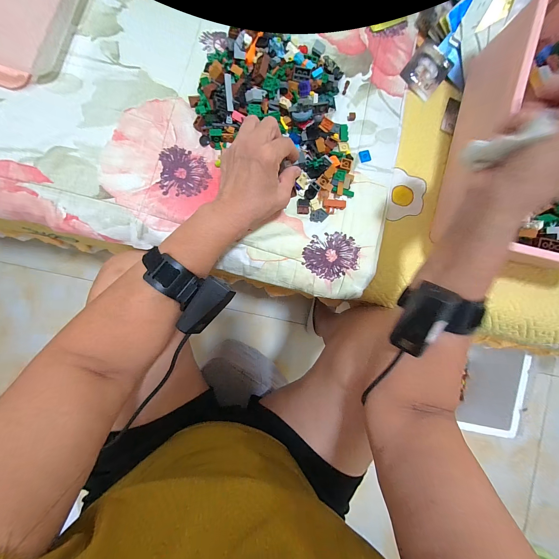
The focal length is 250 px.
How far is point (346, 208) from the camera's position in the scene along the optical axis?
14.14 inches

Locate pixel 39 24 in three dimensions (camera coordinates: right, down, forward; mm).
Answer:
(-309, -329, 316)

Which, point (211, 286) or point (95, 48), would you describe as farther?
point (95, 48)

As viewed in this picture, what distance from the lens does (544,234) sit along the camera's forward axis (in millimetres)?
303

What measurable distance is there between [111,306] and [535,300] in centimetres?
59.4

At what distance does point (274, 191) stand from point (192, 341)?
1.920 ft

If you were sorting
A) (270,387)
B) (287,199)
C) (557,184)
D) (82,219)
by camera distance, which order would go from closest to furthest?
(557,184)
(287,199)
(82,219)
(270,387)

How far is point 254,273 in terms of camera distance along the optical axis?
1.190 ft

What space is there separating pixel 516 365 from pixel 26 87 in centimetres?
117.1

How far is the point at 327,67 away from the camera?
0.352m

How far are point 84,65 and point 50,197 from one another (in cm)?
18.4

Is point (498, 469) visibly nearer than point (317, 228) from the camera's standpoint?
No

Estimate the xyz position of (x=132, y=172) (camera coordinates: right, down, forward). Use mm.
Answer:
(-195, -142, 327)

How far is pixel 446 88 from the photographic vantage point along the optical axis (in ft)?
1.263

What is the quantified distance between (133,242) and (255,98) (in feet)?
0.838

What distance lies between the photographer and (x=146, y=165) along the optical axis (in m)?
0.330

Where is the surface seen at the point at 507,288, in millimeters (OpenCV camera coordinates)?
(361, 14, 388)

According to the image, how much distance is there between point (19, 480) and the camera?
15.6 cm

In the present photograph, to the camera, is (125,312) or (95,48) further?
(95,48)

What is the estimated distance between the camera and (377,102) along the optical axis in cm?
36.8

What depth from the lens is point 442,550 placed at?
6.97 inches

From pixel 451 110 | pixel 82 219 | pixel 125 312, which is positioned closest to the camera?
pixel 125 312

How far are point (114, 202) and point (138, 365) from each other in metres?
0.215
